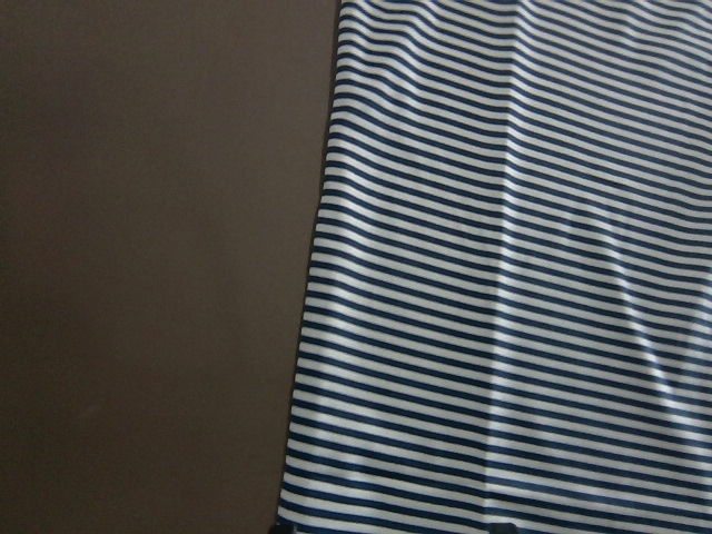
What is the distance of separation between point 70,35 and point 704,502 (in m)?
0.345

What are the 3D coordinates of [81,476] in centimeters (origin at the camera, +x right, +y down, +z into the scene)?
(-10.1, 7.6, 18.9)

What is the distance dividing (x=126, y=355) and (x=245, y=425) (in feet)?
0.174

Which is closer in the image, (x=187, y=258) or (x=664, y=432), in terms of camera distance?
(x=187, y=258)

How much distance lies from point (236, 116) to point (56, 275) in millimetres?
96

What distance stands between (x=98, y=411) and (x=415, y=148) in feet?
0.561

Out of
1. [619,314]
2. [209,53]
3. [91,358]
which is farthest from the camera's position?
[619,314]

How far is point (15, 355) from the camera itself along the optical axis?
191 millimetres

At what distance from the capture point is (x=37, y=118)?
20.6cm

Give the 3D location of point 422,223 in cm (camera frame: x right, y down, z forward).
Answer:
(2.9, -2.1, 23.2)

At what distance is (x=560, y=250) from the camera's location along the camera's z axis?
24.5 centimetres

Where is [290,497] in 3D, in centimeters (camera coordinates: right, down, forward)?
(-2.6, 8.9, 20.2)

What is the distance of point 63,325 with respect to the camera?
196 mm

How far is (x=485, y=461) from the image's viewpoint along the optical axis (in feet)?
0.719

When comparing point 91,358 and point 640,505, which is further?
point 640,505

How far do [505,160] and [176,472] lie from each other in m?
0.196

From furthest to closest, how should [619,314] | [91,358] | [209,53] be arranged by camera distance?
[619,314]
[209,53]
[91,358]

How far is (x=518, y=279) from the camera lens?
0.238m

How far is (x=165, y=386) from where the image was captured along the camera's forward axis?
20.0cm

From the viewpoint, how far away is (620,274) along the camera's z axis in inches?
9.74

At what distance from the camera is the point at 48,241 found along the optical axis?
7.87 inches

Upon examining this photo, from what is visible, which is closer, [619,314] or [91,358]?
[91,358]

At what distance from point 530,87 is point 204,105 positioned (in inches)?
6.21
